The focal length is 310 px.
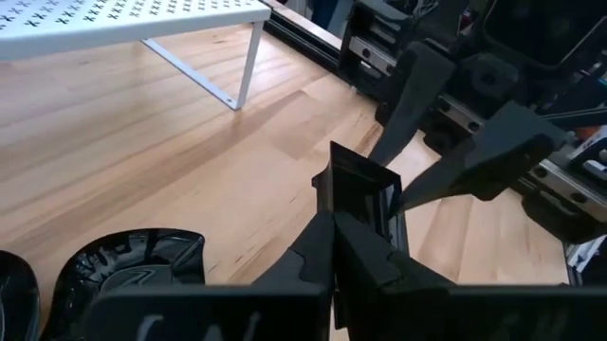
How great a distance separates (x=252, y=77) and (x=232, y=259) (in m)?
0.329

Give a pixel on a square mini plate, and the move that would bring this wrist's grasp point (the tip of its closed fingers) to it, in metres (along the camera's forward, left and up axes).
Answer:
(363,197), offset (0.024, -0.015, 0.009)

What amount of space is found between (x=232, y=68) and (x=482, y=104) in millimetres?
416

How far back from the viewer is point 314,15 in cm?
220.2

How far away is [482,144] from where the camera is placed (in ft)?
0.492

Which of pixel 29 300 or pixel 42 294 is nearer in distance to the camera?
pixel 29 300

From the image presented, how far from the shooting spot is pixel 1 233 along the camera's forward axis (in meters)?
0.225

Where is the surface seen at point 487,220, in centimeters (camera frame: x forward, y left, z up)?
(45.6, -27.2, -6.9)

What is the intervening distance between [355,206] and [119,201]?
23.8 cm

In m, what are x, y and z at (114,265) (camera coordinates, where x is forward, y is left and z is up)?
(0.217, 0.137, -0.066)

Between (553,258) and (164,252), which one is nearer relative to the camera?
(164,252)

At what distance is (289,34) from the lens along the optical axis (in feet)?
2.116

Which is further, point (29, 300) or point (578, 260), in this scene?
point (578, 260)

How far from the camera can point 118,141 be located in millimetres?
320

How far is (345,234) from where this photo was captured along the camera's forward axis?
3.33 inches

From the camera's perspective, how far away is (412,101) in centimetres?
16.5

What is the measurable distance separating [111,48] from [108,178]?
9.65 inches

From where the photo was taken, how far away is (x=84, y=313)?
0.195 m
